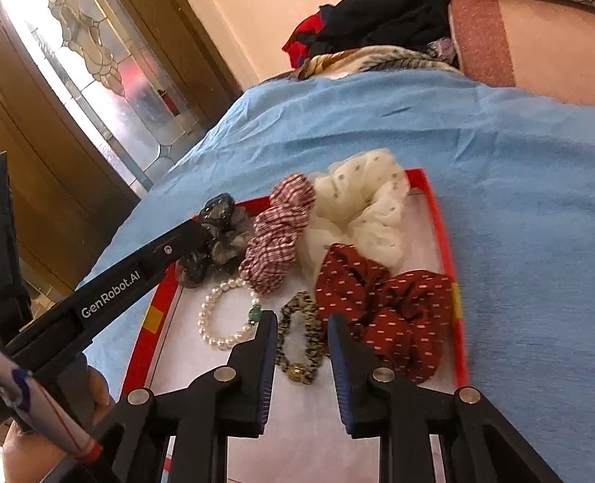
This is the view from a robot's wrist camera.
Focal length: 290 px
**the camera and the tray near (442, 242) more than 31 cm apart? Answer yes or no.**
no

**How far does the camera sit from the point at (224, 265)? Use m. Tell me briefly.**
Measured from the camera, the point at (224, 265) is 0.248 m away.

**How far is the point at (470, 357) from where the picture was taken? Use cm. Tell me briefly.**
The range from the camera to the point at (470, 357) is 14.8 cm.

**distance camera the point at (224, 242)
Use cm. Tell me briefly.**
The range from the camera to the point at (224, 242) is 24.9 cm.

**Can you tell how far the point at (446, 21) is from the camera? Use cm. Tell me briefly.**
The depth of the point at (446, 21) is 38.3 cm.

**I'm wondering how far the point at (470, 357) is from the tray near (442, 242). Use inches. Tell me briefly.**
The point at (470, 357) lies at a distance from the tray near (442, 242) of about 3.3 in.

